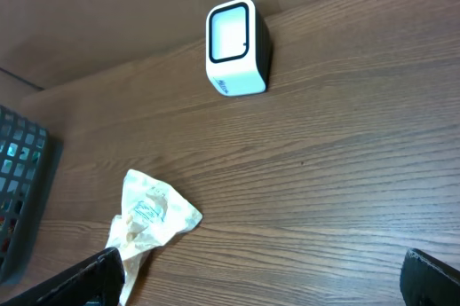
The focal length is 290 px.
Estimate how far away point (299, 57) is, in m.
0.459
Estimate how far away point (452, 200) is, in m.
0.302
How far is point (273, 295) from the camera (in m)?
0.350
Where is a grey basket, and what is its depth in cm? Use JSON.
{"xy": [12, 137], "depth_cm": 57.8}
